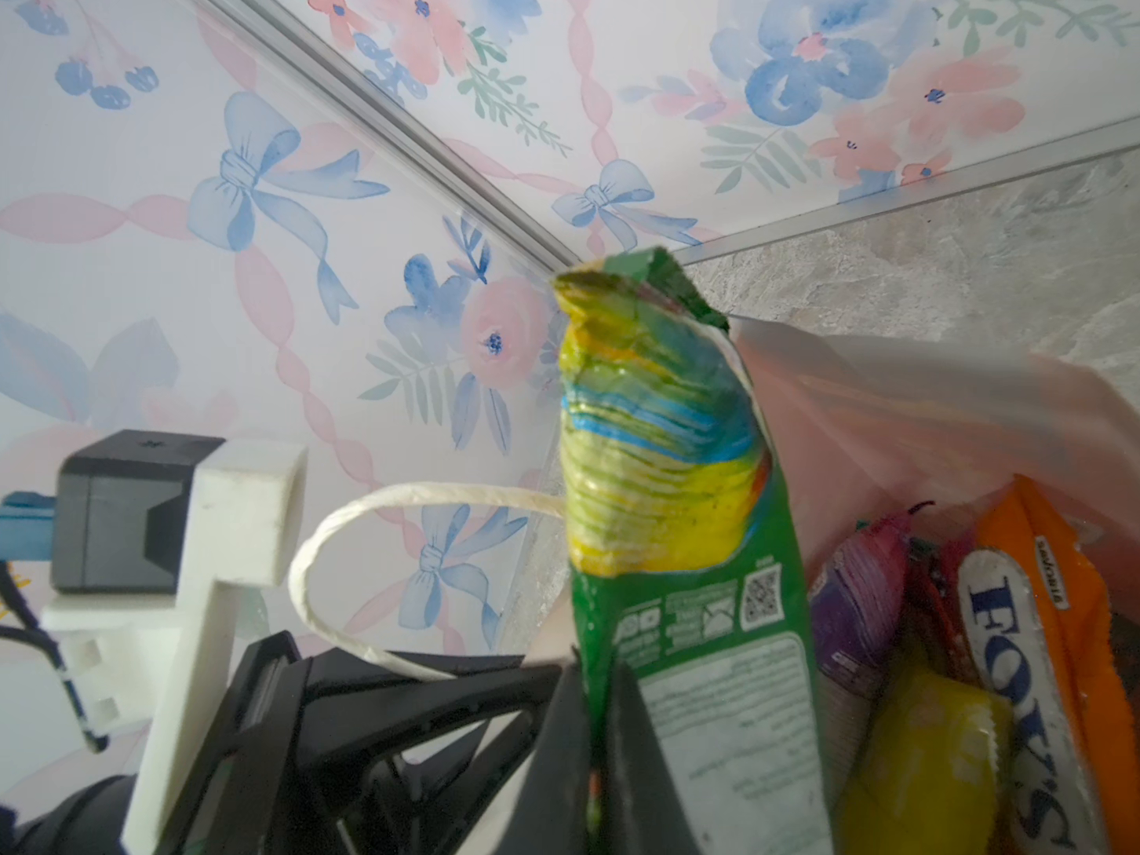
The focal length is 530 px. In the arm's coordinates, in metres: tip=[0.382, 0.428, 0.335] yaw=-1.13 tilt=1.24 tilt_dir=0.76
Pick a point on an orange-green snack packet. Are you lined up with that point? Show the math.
Orange-green snack packet: at (1032, 595)
Spot straight below the gripper: (909, 755)
Error right in the image ≈ 0.059 m
Error up in the image ≈ 0.041 m
Image right, in the arm's axes = (cos(yaw), sin(yaw)) = (cos(-1.13), sin(-1.13)) = (0.427, -0.904)
Image up, in the arm's axes = (-sin(yaw), cos(yaw)) = (0.904, 0.427)
Move = error right * image right + error up * image up = 0.059 * (0.427, -0.904) + 0.041 * (0.904, 0.427) = (0.062, -0.036) m
New position = tip + move = (0.382, 0.428) + (0.062, -0.036) = (0.444, 0.392) m
Distance to move = sqrt(0.062^2 + (-0.036)^2) = 0.072 m
Lined up (within 0.02 m)? 0.072 >= 0.02, so no
